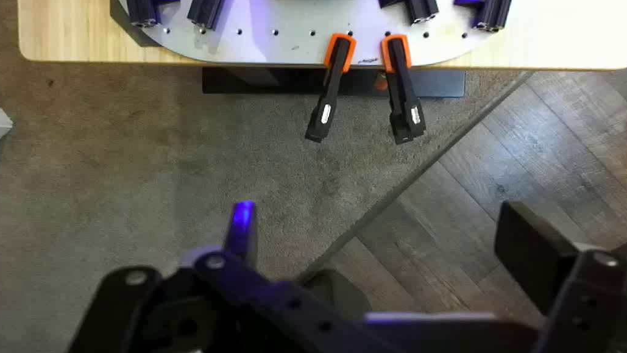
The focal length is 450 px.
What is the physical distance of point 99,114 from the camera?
126.3 centimetres

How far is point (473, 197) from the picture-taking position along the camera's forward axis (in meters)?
1.23

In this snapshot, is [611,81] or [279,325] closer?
[279,325]

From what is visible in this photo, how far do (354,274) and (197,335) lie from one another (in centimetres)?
118.5

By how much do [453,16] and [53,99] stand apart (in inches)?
47.44

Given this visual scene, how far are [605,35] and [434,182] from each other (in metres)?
0.78

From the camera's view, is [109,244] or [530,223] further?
[109,244]

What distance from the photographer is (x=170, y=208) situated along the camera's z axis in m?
1.27

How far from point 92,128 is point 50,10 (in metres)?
0.84

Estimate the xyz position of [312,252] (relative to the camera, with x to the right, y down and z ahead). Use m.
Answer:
(-0.004, 0.216, 1.266)

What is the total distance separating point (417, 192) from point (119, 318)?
119.3 centimetres

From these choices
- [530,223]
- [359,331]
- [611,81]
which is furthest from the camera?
[611,81]

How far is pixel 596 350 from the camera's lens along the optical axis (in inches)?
3.14

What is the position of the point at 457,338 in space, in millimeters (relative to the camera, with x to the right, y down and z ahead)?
(29, 33, 93)

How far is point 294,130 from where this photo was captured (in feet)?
4.09

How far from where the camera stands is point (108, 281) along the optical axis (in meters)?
0.10

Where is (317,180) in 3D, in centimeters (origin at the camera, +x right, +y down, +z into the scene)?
(0.9, 1.2, 125.3)

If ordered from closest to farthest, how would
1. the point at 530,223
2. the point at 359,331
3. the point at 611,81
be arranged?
the point at 359,331, the point at 530,223, the point at 611,81

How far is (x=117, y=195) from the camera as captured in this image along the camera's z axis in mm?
1273

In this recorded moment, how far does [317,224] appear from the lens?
4.136ft

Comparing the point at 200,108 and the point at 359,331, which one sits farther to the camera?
the point at 200,108

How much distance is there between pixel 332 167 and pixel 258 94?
29.0 cm

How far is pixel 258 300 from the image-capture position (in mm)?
92
